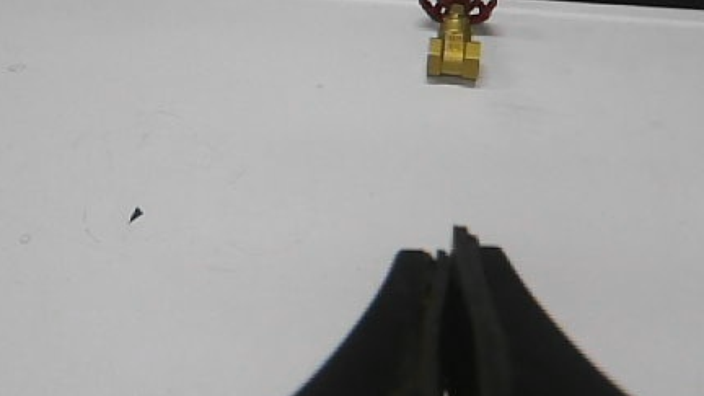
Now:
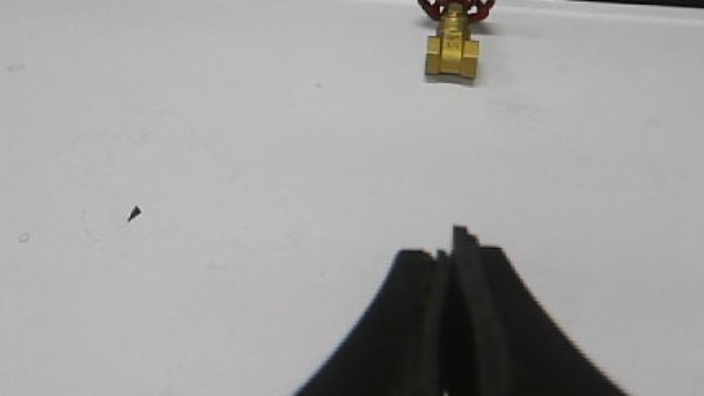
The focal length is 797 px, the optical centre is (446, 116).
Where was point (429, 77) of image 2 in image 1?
[430, 78]
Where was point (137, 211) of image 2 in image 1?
[138, 212]
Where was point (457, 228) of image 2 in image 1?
[457, 229]
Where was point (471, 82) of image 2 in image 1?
[473, 83]
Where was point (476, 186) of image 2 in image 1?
[478, 188]
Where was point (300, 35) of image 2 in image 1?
[302, 36]
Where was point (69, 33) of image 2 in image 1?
[70, 34]
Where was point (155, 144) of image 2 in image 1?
[156, 145]
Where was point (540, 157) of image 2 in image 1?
[542, 158]
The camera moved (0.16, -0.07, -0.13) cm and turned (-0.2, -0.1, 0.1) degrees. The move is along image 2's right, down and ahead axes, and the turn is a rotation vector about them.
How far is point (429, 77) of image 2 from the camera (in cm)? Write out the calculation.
Same point in image 1: (430, 78)
Lens distortion: small
With the camera's turn undone = (430, 78) rotated by (0.2, 0.1, -0.1) degrees = (431, 75)
Parallax in x = 431 − 429 = 2 px, too small to triangulate
Depth by eye ≈ 51.8 cm
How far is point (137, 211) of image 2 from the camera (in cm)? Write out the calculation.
Same point in image 1: (138, 212)
Lens distortion: small
With the camera's turn undone = (138, 212) rotated by (0.2, 0.1, -0.1) degrees = (140, 210)
Parallax in x = 140 − 137 = 3 px, too small to triangulate
Depth by eye ≈ 41.5 cm
